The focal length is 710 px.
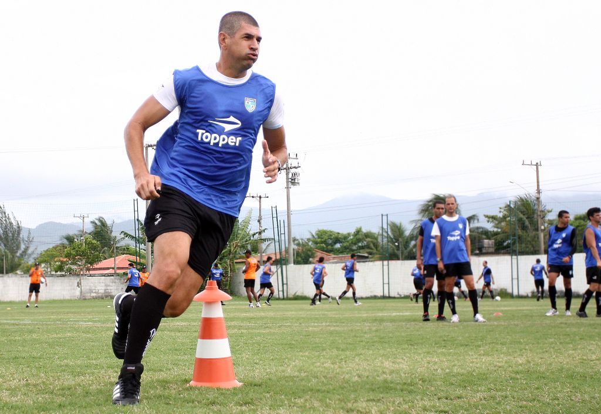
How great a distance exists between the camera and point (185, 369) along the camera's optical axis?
5.12m

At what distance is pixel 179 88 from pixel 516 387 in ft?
8.51

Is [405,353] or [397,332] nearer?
[405,353]

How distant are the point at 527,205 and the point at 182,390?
49498 mm

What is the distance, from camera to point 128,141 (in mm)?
4008

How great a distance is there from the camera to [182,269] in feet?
12.6

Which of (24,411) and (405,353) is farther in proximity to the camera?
(405,353)

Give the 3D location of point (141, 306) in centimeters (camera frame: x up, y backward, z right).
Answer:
(-54, -384, -86)

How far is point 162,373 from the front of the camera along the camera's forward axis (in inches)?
193

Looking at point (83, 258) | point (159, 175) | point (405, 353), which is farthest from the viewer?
point (83, 258)

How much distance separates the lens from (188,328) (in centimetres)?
1012

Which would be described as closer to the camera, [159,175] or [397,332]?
[159,175]

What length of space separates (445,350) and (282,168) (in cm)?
269

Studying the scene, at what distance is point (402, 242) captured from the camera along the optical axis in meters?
58.2

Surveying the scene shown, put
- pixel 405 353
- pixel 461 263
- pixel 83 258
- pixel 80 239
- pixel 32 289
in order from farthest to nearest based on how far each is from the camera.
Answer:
pixel 80 239
pixel 83 258
pixel 32 289
pixel 461 263
pixel 405 353

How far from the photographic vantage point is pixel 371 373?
15.7 feet

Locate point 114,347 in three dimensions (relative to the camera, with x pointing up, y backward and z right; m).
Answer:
(-0.85, -4.34, -1.13)

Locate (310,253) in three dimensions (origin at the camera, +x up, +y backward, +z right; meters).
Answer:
(-4.85, -74.69, 1.01)

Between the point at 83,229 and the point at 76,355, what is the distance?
7705 cm

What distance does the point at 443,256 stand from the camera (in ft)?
39.9

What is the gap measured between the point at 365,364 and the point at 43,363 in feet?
8.20

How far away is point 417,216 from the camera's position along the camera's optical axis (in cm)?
5734

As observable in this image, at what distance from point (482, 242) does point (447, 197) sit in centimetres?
3923
